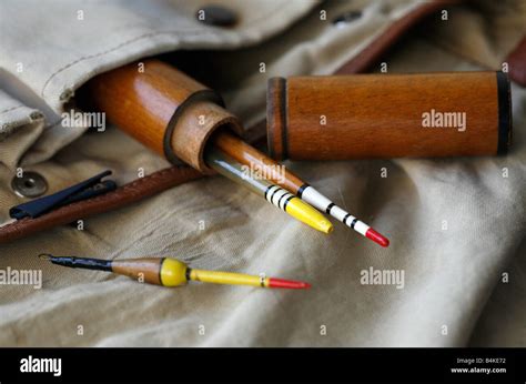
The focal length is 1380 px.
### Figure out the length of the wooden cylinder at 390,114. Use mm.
102 mm

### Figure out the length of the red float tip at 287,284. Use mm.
16 mm

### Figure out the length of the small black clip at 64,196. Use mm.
45 mm

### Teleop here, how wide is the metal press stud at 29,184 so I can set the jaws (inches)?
0.6 in

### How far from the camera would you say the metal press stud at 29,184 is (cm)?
59.1 cm

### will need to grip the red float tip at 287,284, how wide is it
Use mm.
3 mm

